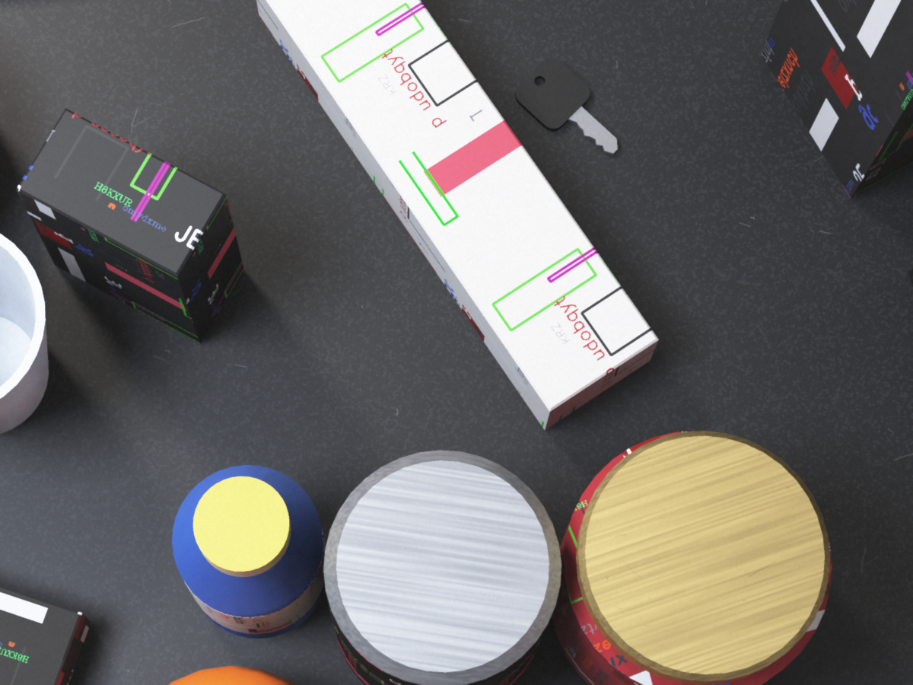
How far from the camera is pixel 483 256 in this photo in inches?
36.02

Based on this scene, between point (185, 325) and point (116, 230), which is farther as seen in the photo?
point (185, 325)

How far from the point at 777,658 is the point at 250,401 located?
226 mm

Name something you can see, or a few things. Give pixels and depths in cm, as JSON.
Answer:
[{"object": "can", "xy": [441, 572], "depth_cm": 81.5}, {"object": "bottle", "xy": [251, 550], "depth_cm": 82.2}]

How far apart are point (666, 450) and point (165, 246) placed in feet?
0.568

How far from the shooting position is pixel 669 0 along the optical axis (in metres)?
0.975

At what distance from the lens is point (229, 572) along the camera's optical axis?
0.828 metres

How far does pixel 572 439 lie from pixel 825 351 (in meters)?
0.097

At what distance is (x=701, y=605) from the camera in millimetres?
816

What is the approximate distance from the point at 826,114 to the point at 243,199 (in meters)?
0.211

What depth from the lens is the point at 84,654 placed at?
3.009 ft

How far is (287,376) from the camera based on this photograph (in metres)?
0.941

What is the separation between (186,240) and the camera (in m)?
0.849

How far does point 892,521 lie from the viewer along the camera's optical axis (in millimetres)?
933

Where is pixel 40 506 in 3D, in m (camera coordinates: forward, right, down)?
(0.928, -0.146, 0.058)

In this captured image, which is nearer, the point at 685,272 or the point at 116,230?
the point at 116,230

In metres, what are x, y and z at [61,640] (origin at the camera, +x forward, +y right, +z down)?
(0.891, -0.134, 0.101)

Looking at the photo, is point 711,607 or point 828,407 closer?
point 711,607
